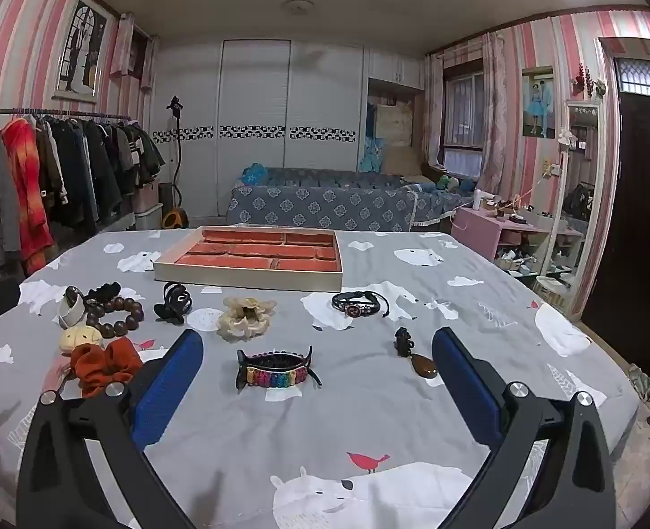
Which is farther away in this picture, the spot at pixel (289,351) or the spot at pixel (253,166)? the spot at pixel (253,166)
Quick one: depth of the pink side table located at (495,233) (m)? 1.61 metres
depth from camera for the spot at pixel (107,178)
Give it in m. 1.44 metres
Please give distance of the spot at pixel (461,451) from the pink side table located at (495,233). Give it in m. 1.80 metres
What's the z-distance of the spot at pixel (415,108) from the camera (m)? 3.53 metres
Would you say the spot at pixel (461,451) lies more than 0.08 metres from where the camera is? yes
Is the spot at pixel (416,136) or the spot at pixel (203,52) the nearer one? the spot at pixel (203,52)
